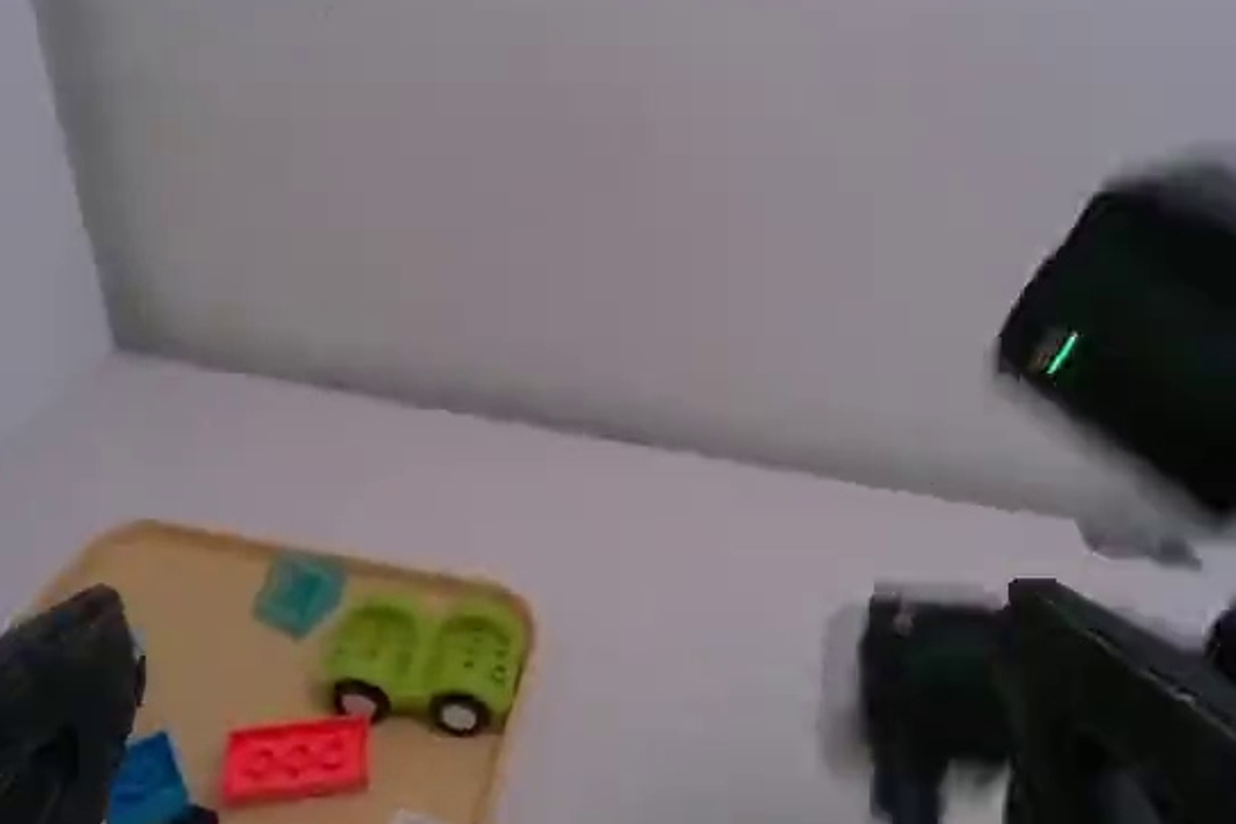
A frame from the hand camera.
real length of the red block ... 2.5 inches
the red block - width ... 1.3 inches
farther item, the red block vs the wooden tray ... The wooden tray
